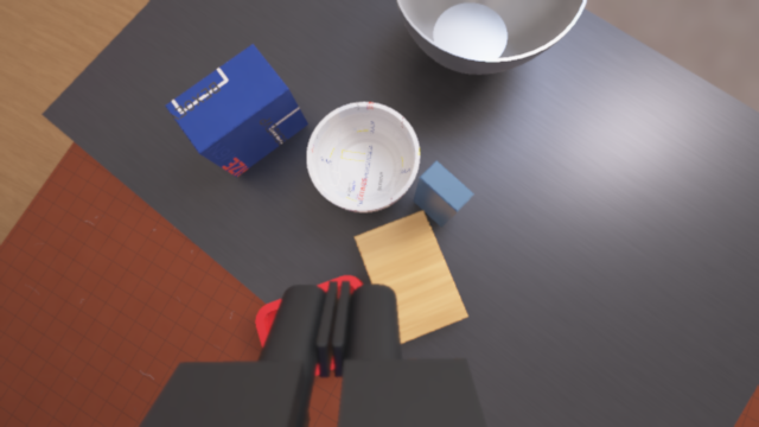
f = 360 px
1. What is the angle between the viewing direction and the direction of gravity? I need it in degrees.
~10°.
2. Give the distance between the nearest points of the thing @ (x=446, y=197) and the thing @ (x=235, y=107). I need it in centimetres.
~11.5 centimetres.
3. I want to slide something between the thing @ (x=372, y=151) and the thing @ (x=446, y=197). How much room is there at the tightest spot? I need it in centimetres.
~0.6 centimetres.
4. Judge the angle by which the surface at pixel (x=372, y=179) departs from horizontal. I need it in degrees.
~0°.
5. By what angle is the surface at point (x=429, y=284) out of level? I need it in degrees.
~0°.
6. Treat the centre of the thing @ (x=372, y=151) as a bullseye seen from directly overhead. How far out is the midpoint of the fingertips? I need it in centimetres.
~9.5 centimetres.
